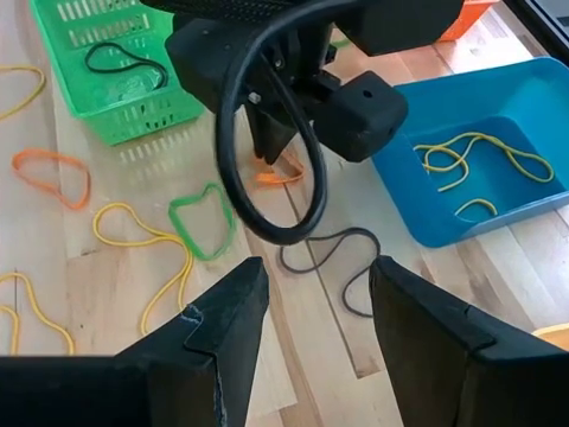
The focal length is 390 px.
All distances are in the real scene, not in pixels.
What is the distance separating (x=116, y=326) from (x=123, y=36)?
0.287m

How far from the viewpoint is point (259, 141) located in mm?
316

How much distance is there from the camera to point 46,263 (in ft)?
0.919

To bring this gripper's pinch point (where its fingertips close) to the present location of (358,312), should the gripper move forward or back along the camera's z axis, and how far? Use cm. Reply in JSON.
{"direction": "forward", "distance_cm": 17.6}

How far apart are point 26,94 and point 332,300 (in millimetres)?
326

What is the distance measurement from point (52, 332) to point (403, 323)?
259 millimetres

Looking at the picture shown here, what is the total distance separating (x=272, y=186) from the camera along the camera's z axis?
1.075 ft

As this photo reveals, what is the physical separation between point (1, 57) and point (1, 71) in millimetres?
20

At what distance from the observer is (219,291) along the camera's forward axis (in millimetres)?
82

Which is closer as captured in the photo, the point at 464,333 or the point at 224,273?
the point at 464,333

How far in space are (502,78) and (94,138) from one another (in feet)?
1.198

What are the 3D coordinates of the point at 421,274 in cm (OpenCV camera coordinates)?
(10.8, 4.8, 30.4)

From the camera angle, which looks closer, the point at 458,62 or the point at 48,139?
the point at 48,139

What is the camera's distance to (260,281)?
0.090 m

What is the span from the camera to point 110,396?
34 millimetres

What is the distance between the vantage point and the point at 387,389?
0.863 feet

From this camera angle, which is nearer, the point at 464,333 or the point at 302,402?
the point at 464,333

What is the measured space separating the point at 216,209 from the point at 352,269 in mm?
118

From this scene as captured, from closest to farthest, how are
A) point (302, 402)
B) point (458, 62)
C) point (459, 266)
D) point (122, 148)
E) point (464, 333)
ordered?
point (464, 333) → point (302, 402) → point (459, 266) → point (122, 148) → point (458, 62)

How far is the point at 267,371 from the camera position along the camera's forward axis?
261 mm

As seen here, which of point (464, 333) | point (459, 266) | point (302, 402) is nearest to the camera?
point (464, 333)

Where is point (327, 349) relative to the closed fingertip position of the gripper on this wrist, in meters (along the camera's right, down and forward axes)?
(0.019, 0.078, 0.162)

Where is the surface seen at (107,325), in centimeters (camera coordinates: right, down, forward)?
(-12.1, 7.7, 26.5)

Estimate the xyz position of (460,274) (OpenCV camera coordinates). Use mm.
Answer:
(141, 49, 307)

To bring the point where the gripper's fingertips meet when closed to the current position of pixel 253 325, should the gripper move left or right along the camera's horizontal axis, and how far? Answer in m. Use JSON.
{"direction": "left", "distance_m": 0.018}

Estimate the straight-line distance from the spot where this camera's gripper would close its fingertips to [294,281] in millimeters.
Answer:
186

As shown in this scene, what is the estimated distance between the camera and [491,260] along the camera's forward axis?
1.034 ft
